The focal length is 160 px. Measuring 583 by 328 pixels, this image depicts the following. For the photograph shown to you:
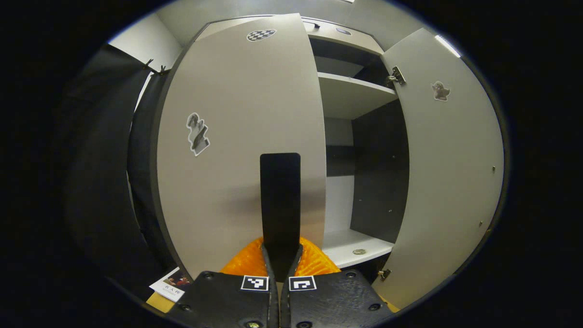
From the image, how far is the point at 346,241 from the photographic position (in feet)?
1.35

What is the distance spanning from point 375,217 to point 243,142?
0.44 meters

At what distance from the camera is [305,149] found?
21.7 centimetres

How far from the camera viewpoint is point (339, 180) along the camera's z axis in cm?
53.9

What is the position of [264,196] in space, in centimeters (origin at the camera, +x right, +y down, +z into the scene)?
(-2.1, 2.8, 11.5)

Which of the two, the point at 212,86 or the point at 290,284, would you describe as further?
the point at 212,86

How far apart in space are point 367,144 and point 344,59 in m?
0.31

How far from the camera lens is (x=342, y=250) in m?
0.34

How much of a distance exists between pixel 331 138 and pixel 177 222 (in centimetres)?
51.8

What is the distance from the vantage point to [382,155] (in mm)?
375

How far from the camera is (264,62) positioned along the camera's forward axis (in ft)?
0.68

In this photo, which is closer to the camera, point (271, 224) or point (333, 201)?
point (271, 224)

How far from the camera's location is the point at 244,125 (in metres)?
0.20

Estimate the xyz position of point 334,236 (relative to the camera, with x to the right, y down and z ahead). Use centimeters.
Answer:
(15.7, 29.1, 47.7)

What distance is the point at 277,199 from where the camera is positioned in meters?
0.12

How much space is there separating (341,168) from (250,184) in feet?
1.35

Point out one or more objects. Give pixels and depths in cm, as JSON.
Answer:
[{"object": "upright black handle", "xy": [279, 200], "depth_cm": 11.5}]

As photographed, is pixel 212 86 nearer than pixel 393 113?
Yes
